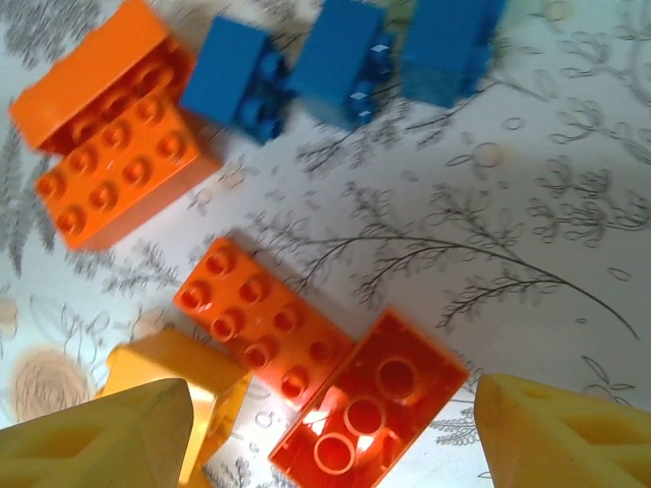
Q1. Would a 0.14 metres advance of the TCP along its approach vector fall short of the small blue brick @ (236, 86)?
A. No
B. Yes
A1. A

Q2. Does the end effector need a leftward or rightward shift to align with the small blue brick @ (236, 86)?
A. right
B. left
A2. B

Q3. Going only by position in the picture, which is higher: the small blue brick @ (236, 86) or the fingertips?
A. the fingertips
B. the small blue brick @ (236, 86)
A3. B

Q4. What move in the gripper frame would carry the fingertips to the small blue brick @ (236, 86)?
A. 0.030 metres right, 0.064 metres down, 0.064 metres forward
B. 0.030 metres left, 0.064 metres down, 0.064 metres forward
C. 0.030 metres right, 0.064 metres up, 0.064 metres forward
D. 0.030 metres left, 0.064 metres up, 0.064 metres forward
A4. D

